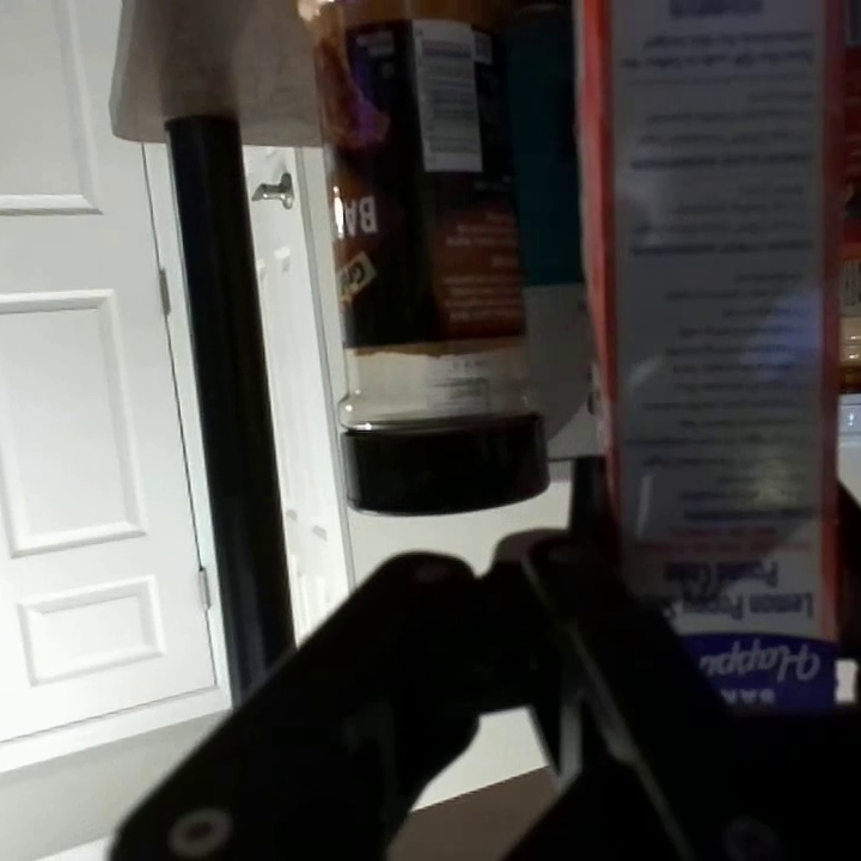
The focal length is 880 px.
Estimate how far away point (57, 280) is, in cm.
203.3
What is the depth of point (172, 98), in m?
0.320
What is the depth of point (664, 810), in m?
0.074
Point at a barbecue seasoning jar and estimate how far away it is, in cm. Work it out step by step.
Pixel: (440, 422)
Endpoints: (335, 260), (517, 244)
Size in pixels = sqrt((517 - 335)^2 + (260 - 244)^2) = 183 px
Physical size: about 4.6 cm
Distance = focal length * physical size / size in pixels = 880 * 4.6 / 183 = 22.1 cm
